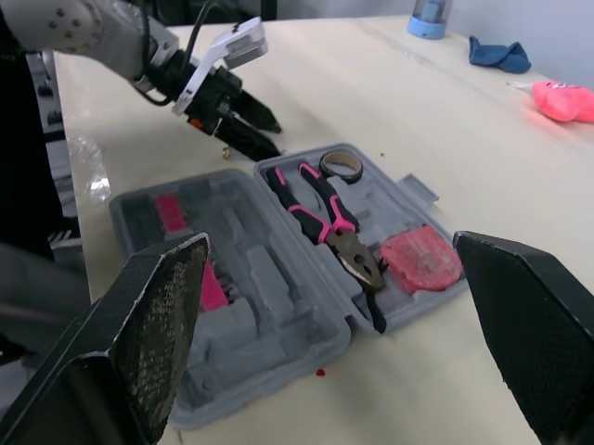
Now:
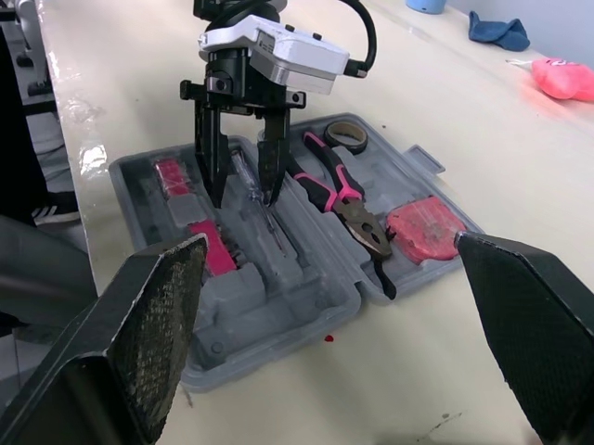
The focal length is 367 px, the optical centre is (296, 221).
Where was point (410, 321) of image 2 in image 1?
[402, 354]
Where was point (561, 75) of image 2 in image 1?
[561, 98]
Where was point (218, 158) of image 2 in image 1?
moved
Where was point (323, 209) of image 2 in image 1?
[316, 242]
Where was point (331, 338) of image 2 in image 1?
[322, 372]
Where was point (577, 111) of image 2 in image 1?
[578, 133]
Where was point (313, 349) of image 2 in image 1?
[303, 384]
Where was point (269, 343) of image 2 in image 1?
[258, 379]
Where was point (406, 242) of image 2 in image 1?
[399, 273]
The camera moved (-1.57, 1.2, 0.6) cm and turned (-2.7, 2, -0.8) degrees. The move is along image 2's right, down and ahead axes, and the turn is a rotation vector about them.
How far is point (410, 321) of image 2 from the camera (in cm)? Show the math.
In image 1: (402, 354)
Lens distortion: small
Corrected for the turn = (402, 354) rotated by (2.7, -2, 0.8) degrees = (385, 335)
Disparity in x = 385 - 410 = -25 px
Pixels from centre = 385 - 296 = 89 px
Depth = (focal length * move right - pixels from centre * move ahead) / disparity = (367 * (-1.57) - 89 * 0.6) / (-25) = (-576.19 - 53.4) / (-25) = -629.59 / (-25) = 25.2 cm
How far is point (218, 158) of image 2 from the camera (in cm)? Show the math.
In image 1: it moved, so can't triangulate
Depth ≈ 26.2 cm
